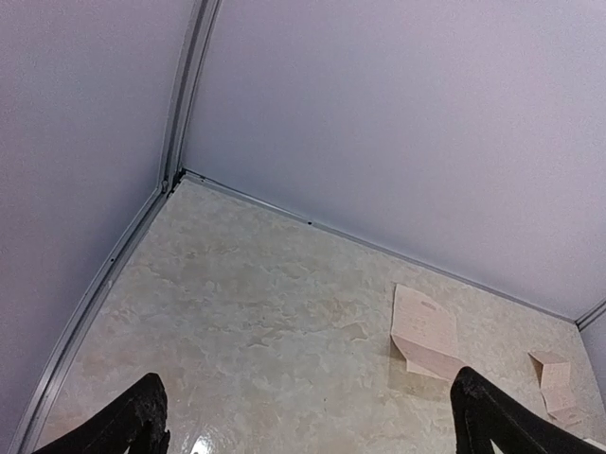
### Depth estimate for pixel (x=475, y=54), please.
Somewhere near 15.7 in.

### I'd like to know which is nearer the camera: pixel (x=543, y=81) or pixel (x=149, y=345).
That would be pixel (x=149, y=345).

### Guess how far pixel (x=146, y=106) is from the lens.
Estimated at 15.3 in.

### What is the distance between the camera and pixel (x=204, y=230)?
The camera is 19.6 in from pixel (x=204, y=230).

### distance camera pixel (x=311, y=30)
Somewhere near 16.2 in.

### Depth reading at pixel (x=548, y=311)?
Pixel (x=548, y=311) sits about 29.0 in away.

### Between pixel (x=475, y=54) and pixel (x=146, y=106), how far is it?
About 18.4 in.

